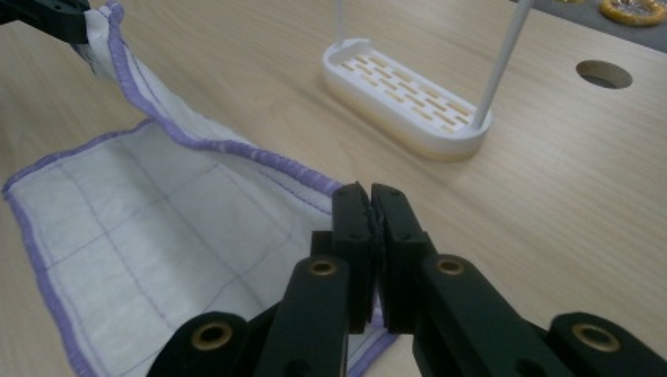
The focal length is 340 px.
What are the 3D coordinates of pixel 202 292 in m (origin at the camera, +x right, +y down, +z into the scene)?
(-0.079, 0.063, 0.206)

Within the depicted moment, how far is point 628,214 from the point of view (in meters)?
0.23

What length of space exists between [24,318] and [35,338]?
1.7cm

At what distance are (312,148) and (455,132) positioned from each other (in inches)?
4.36

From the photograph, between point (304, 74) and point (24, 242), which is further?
point (304, 74)

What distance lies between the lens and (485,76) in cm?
33.7

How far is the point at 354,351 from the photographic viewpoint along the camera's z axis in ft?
0.60

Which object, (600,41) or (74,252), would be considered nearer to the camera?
(74,252)

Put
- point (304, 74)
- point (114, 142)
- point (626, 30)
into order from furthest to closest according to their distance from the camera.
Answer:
point (626, 30) → point (304, 74) → point (114, 142)

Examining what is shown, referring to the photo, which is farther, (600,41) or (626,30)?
(626,30)

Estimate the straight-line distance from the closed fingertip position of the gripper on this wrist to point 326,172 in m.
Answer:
0.15

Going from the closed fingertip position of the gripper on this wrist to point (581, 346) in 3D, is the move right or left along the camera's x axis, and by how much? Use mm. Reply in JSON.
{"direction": "right", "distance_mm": 30}

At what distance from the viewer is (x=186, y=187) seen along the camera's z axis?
0.839ft

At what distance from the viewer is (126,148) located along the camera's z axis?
0.926ft

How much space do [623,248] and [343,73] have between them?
24.2 centimetres

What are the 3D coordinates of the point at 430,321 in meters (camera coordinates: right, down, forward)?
(0.019, 0.027, 0.068)

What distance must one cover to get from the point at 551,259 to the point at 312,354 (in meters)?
0.22

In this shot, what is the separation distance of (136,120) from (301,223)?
190 mm

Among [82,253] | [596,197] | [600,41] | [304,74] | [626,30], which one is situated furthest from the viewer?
[626,30]

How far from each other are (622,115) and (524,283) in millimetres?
207

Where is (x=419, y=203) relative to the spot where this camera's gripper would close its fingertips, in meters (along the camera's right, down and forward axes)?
(0.053, 0.004, 0.132)

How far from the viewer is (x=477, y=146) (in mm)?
265

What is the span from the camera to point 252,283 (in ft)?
0.69

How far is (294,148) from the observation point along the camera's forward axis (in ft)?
0.92

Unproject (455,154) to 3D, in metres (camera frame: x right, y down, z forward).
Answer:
(0.093, -0.025, 0.259)

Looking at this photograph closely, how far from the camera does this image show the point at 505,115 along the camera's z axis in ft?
0.99

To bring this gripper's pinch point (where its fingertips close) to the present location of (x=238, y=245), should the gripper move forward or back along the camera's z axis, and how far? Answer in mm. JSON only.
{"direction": "forward", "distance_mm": 113}
